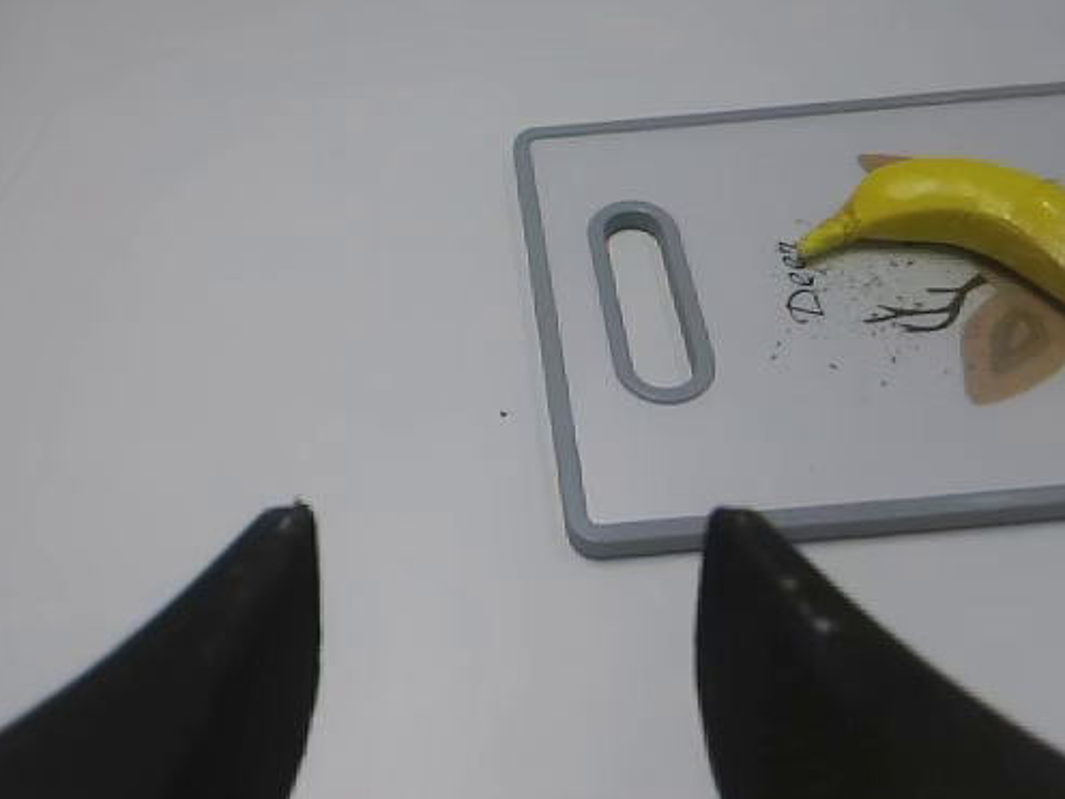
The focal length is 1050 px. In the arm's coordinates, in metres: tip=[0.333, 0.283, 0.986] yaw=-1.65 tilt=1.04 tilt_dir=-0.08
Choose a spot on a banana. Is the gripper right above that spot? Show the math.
Banana: at (1008, 222)
Going straight down, the gripper lands: below the picture
Gap right in the picture ≈ 0.206 m
Gap up in the picture ≈ 0.248 m
Picture right, in the arm's axes = (cos(yaw), sin(yaw)) = (cos(-1.65), sin(-1.65)) = (-0.079, -0.997)
Picture up, in the arm's axes = (-sin(yaw), cos(yaw)) = (0.997, -0.079)
Move = gap right · picture right + gap up · picture up = 0.206 · (-0.079, -0.997) + 0.248 · (0.997, -0.079) = (0.231, -0.225) m
Target = tip + move = (0.333, 0.283) + (0.231, -0.225) = (0.564, 0.058) m
Distance to move = √(0.231² + (-0.225)²) = 0.322 m
Lined up (within 0.02 m)? 0.322 ≥ 0.02, so no
